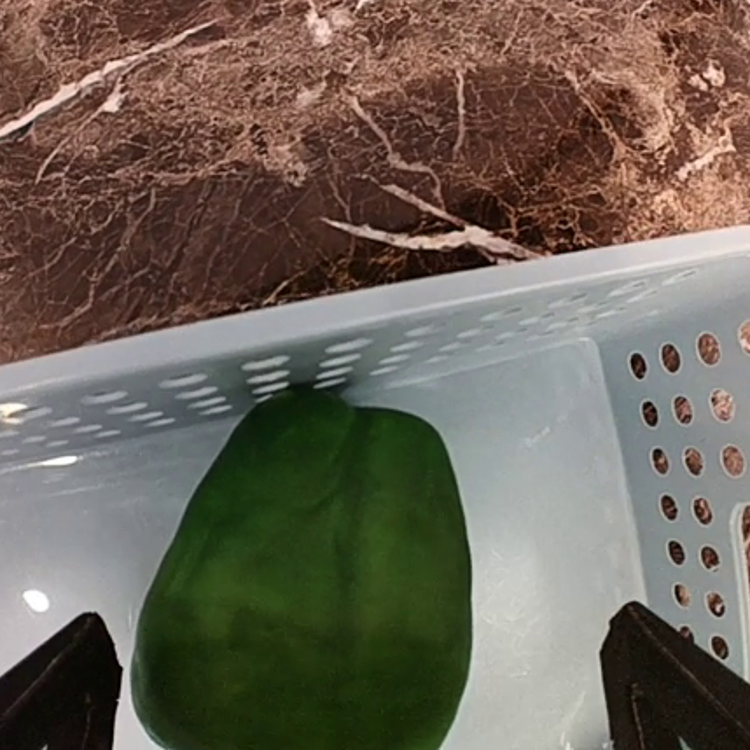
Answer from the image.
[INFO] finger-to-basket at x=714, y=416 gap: 10.6 centimeters
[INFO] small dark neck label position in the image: can't see any small dark neck label
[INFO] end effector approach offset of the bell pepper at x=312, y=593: 0.9 centimeters
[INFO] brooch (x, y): brooch not found
